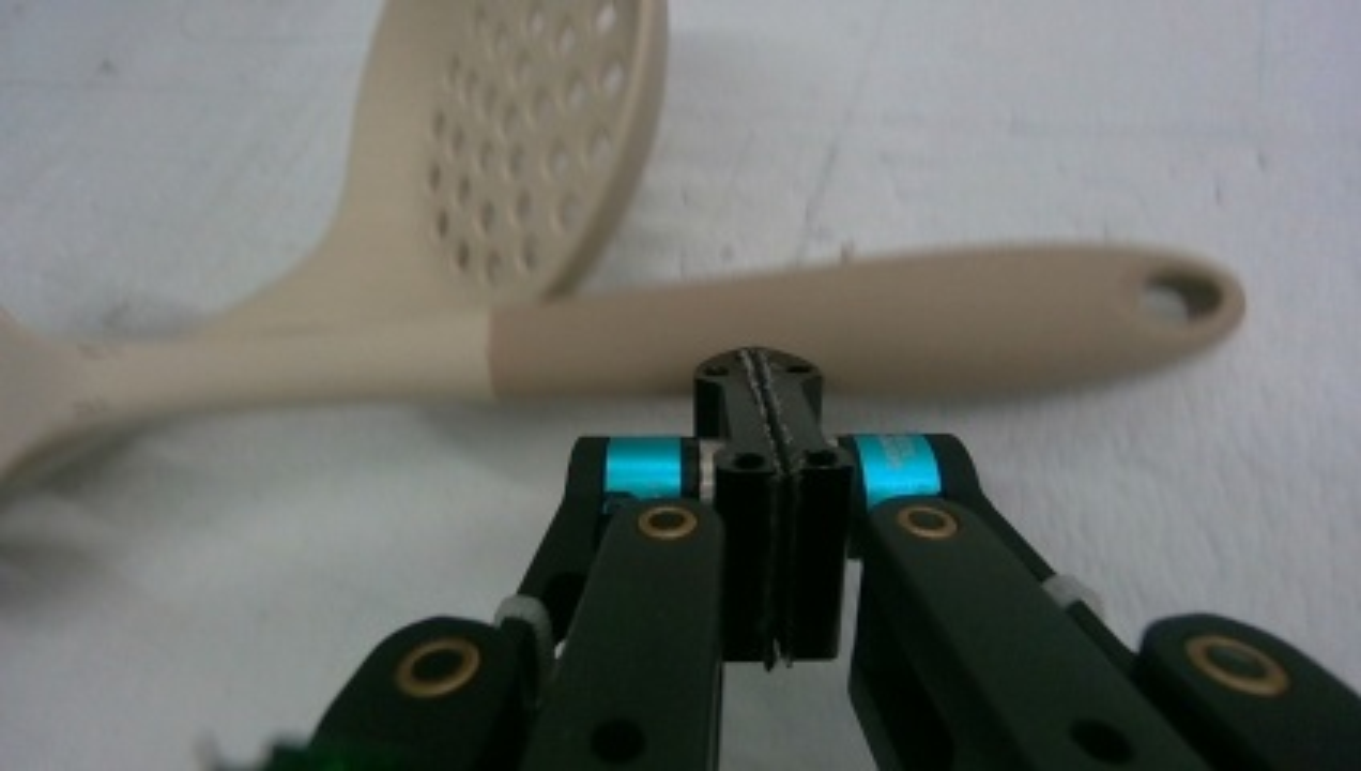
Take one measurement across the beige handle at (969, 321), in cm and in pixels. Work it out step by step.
True size ≈ 12.4 cm
Endpoints: (491, 361), (1243, 299)
Apparent size = √((1243 − 491)² + (361 − 299)²) = 755 px
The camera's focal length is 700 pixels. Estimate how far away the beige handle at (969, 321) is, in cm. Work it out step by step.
Distance = focal length × true size ÷ apparent size = 700 × 12.4 ÷ 755 = 11.5 cm
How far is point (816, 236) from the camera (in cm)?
14.0
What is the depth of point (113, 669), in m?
0.14
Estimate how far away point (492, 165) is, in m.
0.14
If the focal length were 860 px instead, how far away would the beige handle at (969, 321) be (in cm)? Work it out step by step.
Distance = focal length × true size ÷ apparent size = 860 × 12.4 ÷ 755 = 14.1 cm
